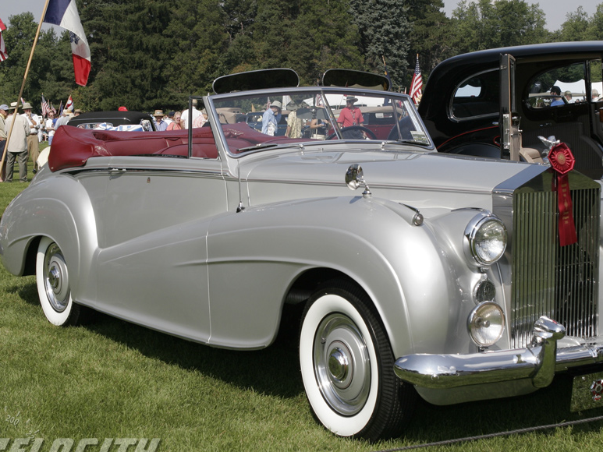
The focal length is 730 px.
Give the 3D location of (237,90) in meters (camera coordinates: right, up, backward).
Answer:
(-0.40, 0.86, -4.68)

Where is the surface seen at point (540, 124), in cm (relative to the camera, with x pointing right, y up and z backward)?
(271, 115, -821)

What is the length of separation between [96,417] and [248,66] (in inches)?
2512

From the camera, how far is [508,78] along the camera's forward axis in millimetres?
5734

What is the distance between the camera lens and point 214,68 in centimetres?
6754

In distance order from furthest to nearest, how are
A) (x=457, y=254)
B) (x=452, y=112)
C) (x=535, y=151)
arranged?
(x=452, y=112) → (x=535, y=151) → (x=457, y=254)

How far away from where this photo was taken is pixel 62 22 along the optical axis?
11.1m

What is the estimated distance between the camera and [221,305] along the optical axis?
367cm

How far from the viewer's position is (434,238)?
2.87 metres

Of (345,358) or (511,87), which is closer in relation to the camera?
(345,358)

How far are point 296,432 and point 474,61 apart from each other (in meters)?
6.04

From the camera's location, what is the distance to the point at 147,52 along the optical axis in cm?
6996

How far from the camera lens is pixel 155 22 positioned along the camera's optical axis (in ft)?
235

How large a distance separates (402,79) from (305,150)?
69.9m

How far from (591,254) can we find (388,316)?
1.05 m

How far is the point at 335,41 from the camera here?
63.5 metres

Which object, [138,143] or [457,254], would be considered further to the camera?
[138,143]

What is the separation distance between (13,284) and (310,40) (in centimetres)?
5958

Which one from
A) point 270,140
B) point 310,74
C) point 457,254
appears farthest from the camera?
point 310,74

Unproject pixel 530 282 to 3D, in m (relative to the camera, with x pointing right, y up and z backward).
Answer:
(0.96, -0.24, -3.03)

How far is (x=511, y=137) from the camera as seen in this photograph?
5449 mm

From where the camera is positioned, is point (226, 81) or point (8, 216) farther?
point (8, 216)

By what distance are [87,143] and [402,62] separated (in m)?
69.2
